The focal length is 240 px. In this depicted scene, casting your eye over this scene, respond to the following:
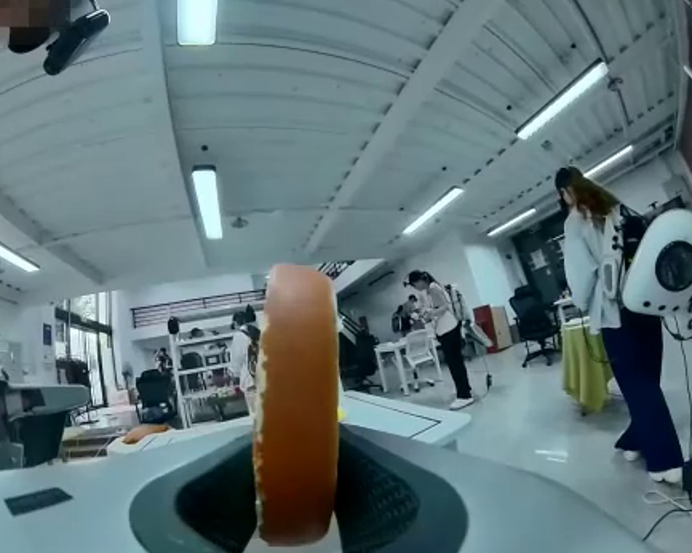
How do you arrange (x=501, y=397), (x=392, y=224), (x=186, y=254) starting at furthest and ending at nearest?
(x=392, y=224) > (x=186, y=254) > (x=501, y=397)

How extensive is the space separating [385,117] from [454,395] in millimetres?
3295

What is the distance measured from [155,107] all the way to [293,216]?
2.441 metres

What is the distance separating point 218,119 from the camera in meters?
1.712

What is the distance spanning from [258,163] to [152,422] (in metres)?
3.669

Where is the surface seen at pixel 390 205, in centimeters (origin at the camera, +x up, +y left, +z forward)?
(117.2, -75.0, 400.4)

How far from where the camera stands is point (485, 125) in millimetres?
2612

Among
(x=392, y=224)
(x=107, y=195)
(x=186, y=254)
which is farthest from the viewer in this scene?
(x=392, y=224)

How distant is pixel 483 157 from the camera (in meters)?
3.230

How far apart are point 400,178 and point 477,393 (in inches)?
118.52

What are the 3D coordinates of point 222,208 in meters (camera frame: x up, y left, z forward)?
(0.924, 1.561, 2.844)

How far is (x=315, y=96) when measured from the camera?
6.093 feet

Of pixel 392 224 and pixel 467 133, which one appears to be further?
pixel 392 224

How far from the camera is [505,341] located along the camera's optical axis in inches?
185.11

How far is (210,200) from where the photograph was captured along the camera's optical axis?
2.071 meters

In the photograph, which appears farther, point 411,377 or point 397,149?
point 411,377

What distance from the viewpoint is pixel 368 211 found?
4.026 metres

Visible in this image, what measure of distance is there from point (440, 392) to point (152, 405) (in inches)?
169.46

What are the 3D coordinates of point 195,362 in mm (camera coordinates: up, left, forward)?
(-1257, 2215, 2990)

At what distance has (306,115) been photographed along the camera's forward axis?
2023mm

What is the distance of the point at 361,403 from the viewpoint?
0.718 meters

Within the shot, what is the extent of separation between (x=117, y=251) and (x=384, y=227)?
4.584 meters

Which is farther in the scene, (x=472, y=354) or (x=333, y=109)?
(x=472, y=354)
